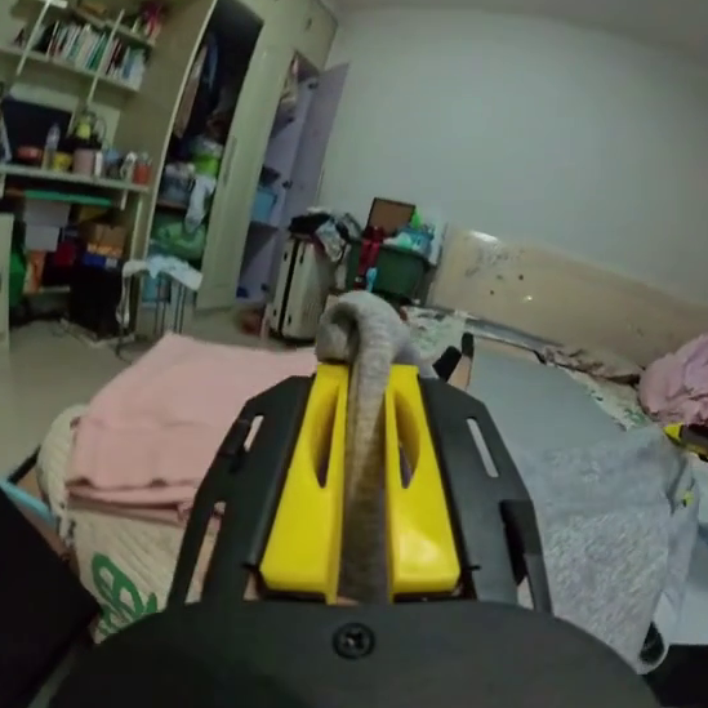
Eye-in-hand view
**Question:** What's the z-distance of the surface at (583, 232) from the camera? Round it. Answer in a sentence.
**Answer:** From the viewpoint of this photo, the surface at (583, 232) is 2.3m away.

**Question:** Would you say the surface at (512, 57) is behind the surface at (482, 363), depth-wise, from the camera's view? Answer yes or no.
**Answer:** Yes.

**Question:** Tell me the distance from the viewpoint to the surface at (574, 99). Round it. Answer in a sentence.
**Answer:** Measured from the camera, the surface at (574, 99) is 2.2m away.

**Question:** what depth is the surface at (343, 124) at
Round it. Answer in a sentence.
**Answer:** Looking through the camera, the surface at (343, 124) is about 3.0m away.

**Question:** Which sits further from the lens, the surface at (539, 191) or the surface at (96, 286)? Answer in a sentence.
**Answer:** Given the surface at (96, 286) and the surface at (539, 191), the farther one from the lens is the surface at (539, 191).

